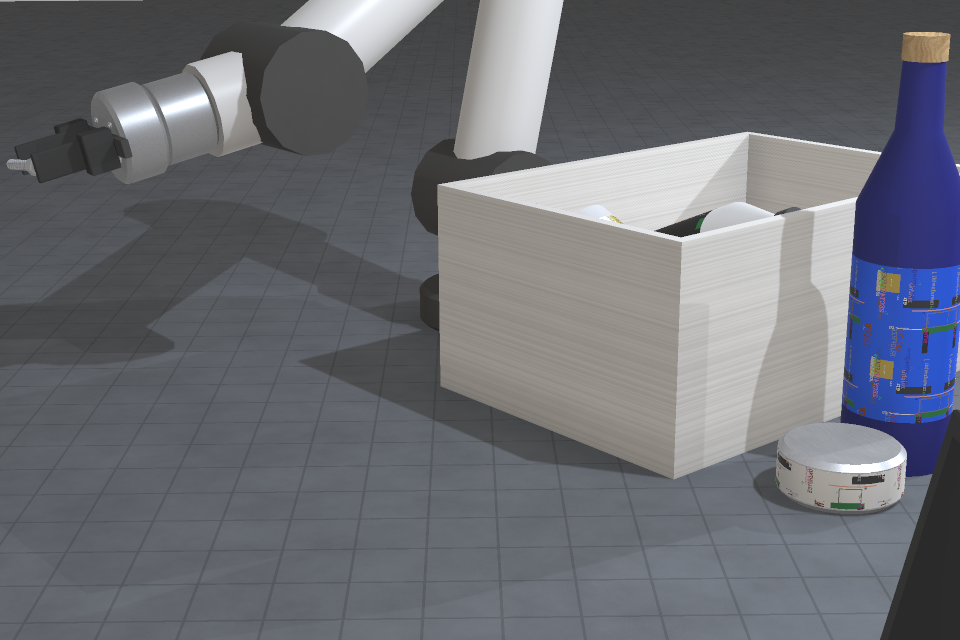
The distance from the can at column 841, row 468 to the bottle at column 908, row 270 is one hundred forty-two millimetres.
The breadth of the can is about eighty-three millimetres.
